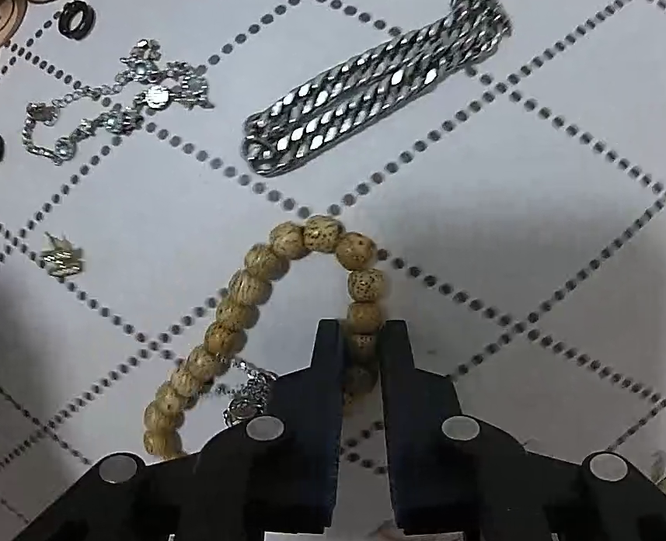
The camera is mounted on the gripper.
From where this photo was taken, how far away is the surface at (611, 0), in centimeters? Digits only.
10.9
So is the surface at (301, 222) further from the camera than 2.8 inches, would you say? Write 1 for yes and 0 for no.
1
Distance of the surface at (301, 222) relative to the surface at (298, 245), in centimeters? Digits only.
0.6
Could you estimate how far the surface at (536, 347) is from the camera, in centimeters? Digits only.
12.2
